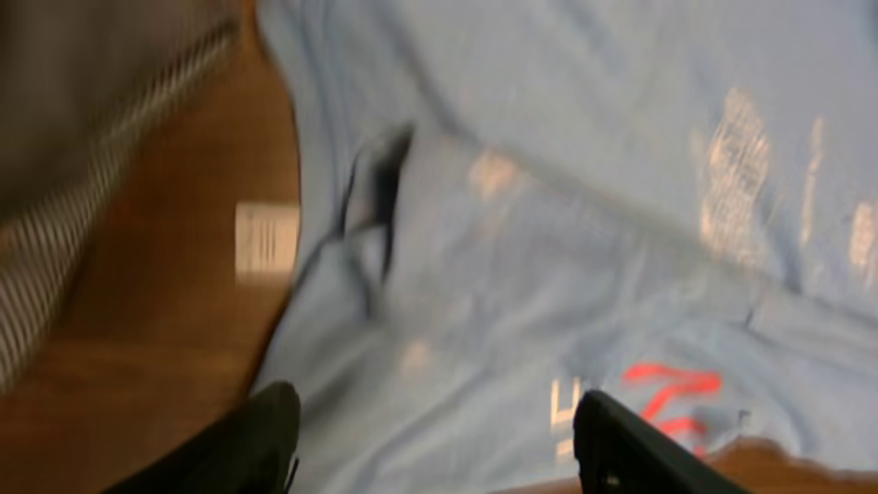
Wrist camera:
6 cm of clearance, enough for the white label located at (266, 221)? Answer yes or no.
Yes.
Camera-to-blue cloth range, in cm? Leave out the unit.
23.5
